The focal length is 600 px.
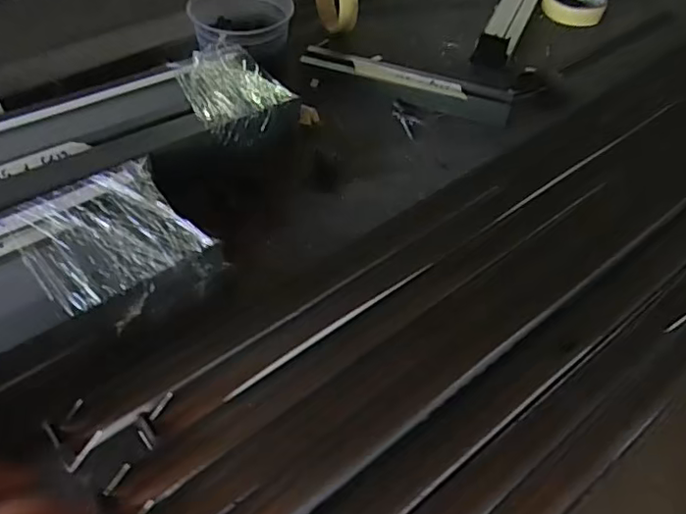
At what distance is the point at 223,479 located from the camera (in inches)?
15.39

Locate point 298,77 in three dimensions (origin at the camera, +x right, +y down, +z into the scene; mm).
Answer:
(-54, -216, 717)

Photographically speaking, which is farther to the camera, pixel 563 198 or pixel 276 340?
pixel 563 198

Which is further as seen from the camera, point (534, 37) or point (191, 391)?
point (534, 37)

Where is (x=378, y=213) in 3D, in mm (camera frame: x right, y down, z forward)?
(33, -42, 570)

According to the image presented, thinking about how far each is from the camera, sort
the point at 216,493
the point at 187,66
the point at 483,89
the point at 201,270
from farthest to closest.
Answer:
the point at 483,89, the point at 187,66, the point at 201,270, the point at 216,493

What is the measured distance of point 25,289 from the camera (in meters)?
0.418

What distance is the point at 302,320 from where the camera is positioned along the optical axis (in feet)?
1.553

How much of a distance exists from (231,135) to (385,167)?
0.535 ft

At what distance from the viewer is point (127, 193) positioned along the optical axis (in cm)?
48.4

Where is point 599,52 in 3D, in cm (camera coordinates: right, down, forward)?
(34.2, -27.4, 80.0)

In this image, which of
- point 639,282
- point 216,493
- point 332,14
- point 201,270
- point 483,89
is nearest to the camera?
point 216,493

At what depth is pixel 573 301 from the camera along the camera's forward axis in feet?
1.681

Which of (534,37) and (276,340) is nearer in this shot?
(276,340)

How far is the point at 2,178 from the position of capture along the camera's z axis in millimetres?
495

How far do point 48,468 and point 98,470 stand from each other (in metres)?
0.032

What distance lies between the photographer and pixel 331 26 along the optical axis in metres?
0.780

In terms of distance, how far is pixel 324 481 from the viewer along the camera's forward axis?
407 millimetres

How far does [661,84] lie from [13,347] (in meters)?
0.727

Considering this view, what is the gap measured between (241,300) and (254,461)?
136 millimetres

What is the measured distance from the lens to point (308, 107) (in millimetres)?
657

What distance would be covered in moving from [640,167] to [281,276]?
37.2cm

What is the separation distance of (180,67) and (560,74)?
18.75 inches
